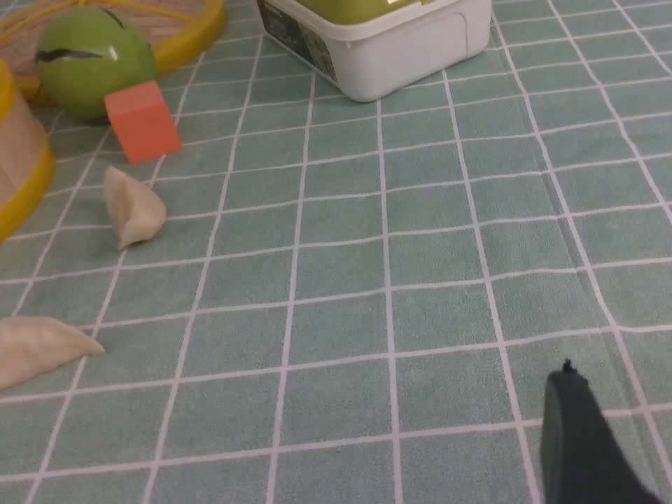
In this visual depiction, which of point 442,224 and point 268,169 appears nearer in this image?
point 442,224

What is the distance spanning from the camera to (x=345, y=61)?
1.408ft

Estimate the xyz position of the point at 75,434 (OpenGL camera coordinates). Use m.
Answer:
(-0.113, -0.080, -0.287)

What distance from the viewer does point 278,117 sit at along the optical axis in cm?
45.9

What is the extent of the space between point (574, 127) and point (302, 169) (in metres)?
0.173

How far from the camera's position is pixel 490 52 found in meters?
0.479

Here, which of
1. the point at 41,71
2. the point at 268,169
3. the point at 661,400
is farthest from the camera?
the point at 41,71

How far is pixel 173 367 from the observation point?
305 millimetres

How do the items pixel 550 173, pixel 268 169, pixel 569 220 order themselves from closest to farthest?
pixel 569 220 < pixel 550 173 < pixel 268 169

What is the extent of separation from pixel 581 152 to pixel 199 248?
230 mm

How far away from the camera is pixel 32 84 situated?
517 mm

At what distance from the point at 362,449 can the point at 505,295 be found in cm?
10.2

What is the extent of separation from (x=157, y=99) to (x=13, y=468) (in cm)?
24.6

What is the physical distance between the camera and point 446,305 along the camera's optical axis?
0.301 m

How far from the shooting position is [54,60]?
0.452 metres

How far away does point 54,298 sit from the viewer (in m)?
0.358

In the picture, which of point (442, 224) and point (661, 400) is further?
point (442, 224)

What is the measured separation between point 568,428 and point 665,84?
0.393 meters

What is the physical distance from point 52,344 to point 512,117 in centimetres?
29.7

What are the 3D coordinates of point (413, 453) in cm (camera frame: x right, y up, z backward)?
(3.0, -7.9, -24.7)

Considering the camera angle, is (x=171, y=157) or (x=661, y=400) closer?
(x=661, y=400)

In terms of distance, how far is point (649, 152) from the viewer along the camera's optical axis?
35.9 centimetres

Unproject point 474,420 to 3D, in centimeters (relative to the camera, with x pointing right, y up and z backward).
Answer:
(5.6, -6.8, -25.2)
